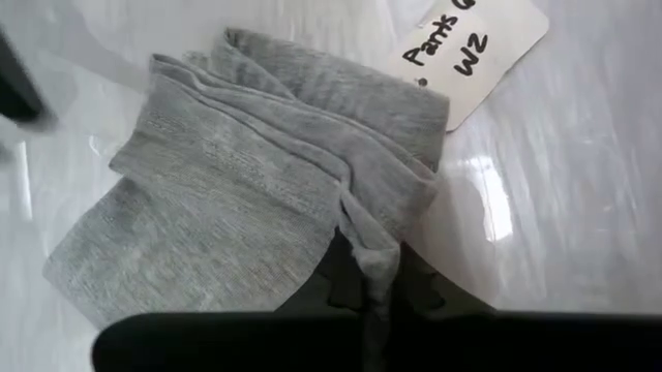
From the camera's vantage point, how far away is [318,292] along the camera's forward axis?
0.065 m

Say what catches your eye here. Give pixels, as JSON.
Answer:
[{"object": "small grey cloth", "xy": [248, 196]}, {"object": "paper tag", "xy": [476, 47]}]

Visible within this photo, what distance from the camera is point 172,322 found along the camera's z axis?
0.116 ft

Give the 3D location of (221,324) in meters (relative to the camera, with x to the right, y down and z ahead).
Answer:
(-0.012, 0.015, 0.035)

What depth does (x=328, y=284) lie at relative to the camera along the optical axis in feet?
0.223

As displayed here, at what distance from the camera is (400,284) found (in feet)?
0.228

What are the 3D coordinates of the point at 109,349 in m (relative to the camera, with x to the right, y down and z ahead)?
(-0.025, 0.018, 0.037)

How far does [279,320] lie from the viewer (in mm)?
35

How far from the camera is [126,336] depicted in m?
0.036

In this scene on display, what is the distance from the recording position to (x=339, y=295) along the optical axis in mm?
64

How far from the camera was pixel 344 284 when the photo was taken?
6.8 cm
